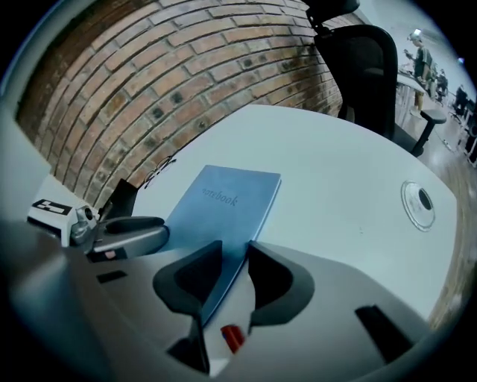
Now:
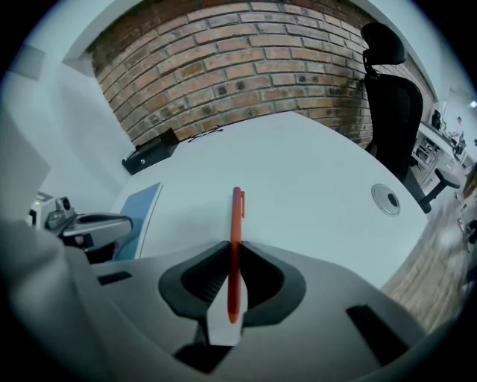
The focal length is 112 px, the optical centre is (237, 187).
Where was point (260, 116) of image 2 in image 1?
[214, 123]
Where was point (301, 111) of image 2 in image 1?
[260, 100]
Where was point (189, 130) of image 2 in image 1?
[142, 173]
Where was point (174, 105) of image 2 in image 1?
[113, 153]
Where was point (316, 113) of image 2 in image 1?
[277, 95]
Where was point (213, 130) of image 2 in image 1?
[166, 164]
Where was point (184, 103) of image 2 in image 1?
[122, 145]
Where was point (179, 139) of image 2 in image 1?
[136, 187]
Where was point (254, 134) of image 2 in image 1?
[211, 155]
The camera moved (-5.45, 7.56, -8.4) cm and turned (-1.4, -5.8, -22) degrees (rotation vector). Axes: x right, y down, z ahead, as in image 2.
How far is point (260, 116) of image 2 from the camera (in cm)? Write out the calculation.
Match in image 1: (214, 123)
Lens distortion: too large to triangulate
Estimated depth ≈ 45.9 cm
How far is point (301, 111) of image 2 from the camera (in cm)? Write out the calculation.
Match in image 1: (260, 100)
Lens distortion: too large to triangulate
Estimated depth ≈ 45.5 cm
